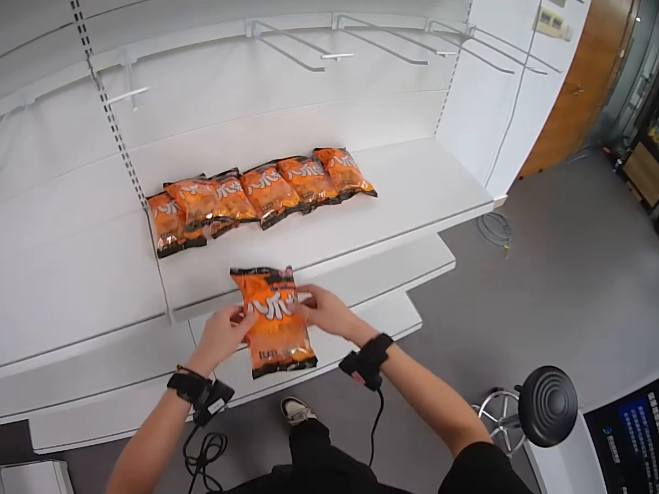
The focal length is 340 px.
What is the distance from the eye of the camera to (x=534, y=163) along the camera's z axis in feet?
6.196

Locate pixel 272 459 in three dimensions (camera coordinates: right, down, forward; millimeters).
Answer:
(-169, 741, 1010)

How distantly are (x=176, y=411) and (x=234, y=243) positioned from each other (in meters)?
0.394

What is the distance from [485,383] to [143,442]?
1.432 meters

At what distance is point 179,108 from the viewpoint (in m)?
0.586

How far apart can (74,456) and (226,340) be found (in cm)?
120.6

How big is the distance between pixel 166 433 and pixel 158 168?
54.3cm

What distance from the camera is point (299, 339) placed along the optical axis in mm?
519

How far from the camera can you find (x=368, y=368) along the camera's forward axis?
46.4 centimetres

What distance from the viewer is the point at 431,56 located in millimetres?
738

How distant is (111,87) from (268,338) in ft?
1.677

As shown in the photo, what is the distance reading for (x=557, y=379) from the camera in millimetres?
903

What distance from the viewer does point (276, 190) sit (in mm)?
714

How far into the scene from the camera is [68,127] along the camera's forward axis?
451 mm

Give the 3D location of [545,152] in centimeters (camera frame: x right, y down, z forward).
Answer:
(143.3, -61.0, 182.7)

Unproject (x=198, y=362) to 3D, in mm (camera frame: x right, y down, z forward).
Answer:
(-168, 153, 406)

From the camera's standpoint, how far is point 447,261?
107.5cm

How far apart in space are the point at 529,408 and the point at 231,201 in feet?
3.488
